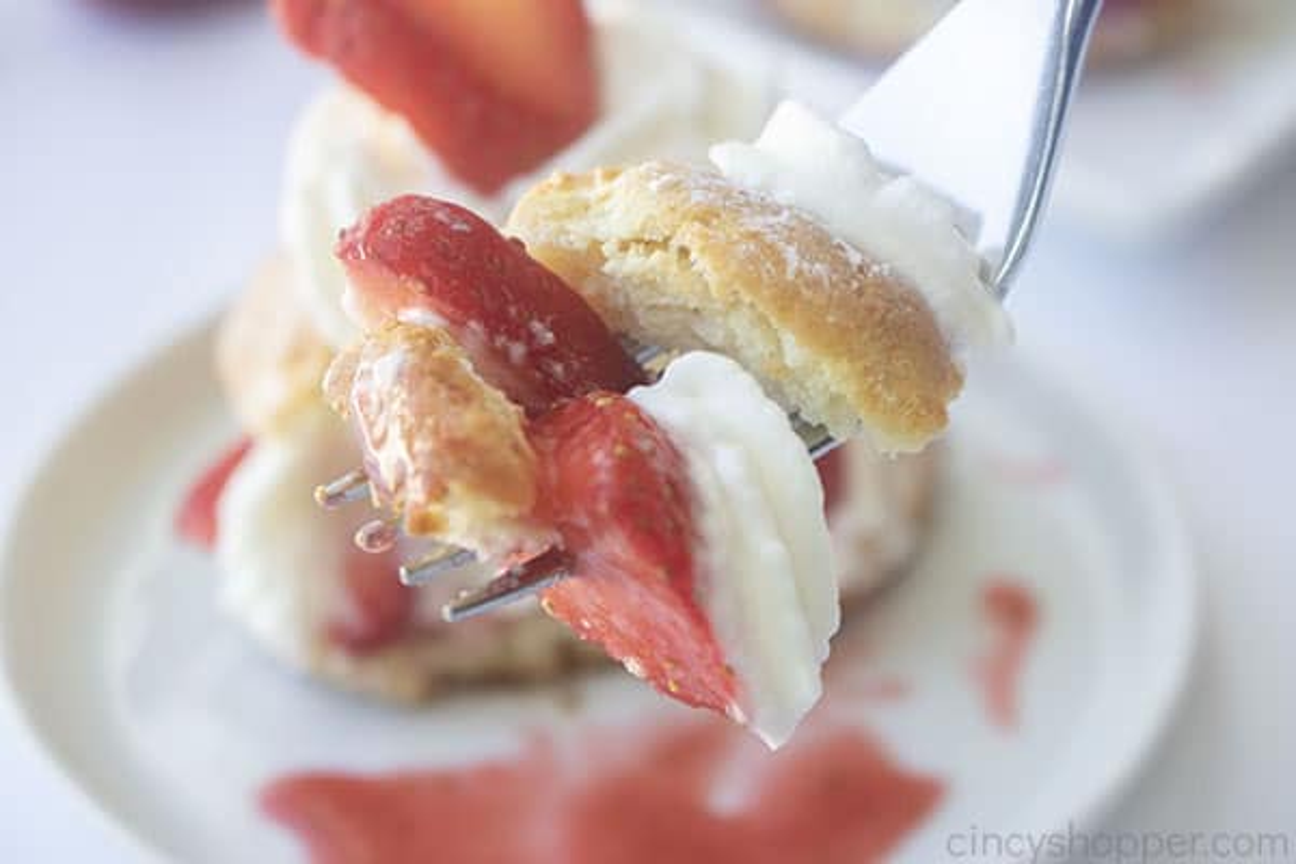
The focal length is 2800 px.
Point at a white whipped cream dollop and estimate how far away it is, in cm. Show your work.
Location: (754, 534)
Endpoints: (707, 353), (793, 729)
Size in pixels = √((793 − 707)² + (729 − 353)²) = 386 px
Actual size ≈ 3.6 cm
Distance from the camera = focal length × actual size ÷ size in pixels = 2800 × 3.6 ÷ 386 = 26.1 cm
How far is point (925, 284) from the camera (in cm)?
28.4
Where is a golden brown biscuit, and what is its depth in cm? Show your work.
Location: (750, 292)
Endpoints: (534, 189), (953, 396)
Size in pixels = √((953 − 534)² + (396 − 189)²) = 467 px
Actual size ≈ 4.7 cm
Distance from the camera = focal length × actual size ÷ size in pixels = 2800 × 4.7 ÷ 467 = 28.2 cm
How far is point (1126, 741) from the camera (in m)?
0.339
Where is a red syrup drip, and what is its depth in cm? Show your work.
Location: (1005, 646)
Endpoints: (999, 726), (1011, 582)
Size in pixels = √((1011 − 999)² + (726 − 582)²) = 144 px
Actual size ≈ 2.0 cm
Distance from the camera = focal length × actual size ÷ size in pixels = 2800 × 2.0 ÷ 144 = 38.9 cm
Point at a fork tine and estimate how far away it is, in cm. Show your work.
Location: (510, 586)
Endpoints: (441, 616), (569, 558)
Size in pixels = √((569 − 441)² + (616 − 558)²) = 141 px
Actual size ≈ 1.3 cm
Distance from the camera = focal length × actual size ÷ size in pixels = 2800 × 1.3 ÷ 141 = 25.8 cm
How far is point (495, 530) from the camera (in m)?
0.251
